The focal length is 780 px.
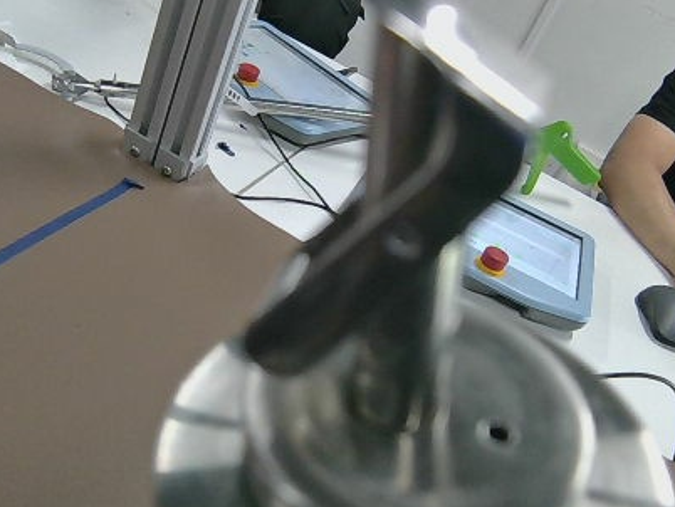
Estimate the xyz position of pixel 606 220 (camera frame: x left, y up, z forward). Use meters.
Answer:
(-0.404, 0.049, 1.198)

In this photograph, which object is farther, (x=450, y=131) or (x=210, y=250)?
(x=210, y=250)

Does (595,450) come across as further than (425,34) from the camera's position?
Yes

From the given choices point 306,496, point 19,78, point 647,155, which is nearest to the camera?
point 306,496

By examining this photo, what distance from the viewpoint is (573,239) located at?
3.359 feet

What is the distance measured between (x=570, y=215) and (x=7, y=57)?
797mm

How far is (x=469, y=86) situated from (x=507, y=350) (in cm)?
7.3

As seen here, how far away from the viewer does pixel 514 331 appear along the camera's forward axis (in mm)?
177

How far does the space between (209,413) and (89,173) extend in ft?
1.572

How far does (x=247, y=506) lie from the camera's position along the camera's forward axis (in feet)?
0.483

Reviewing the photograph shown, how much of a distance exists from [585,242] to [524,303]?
21.6 cm

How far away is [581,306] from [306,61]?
1.800ft

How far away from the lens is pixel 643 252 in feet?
3.779

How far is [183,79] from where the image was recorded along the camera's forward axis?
58.9 centimetres

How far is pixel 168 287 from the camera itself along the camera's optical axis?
1.747 ft

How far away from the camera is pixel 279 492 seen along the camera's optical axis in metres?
0.143

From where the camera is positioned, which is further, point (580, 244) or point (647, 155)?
point (647, 155)

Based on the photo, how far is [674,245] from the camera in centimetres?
113.1

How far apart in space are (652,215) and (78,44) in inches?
33.48

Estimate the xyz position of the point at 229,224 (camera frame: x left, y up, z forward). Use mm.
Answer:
(87, 24, 620)

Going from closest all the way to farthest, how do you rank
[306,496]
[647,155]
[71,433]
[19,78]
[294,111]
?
1. [306,496]
2. [71,433]
3. [19,78]
4. [294,111]
5. [647,155]

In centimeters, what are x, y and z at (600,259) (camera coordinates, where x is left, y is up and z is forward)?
(-35.6, -0.8, 108.1)

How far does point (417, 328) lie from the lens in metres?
0.142
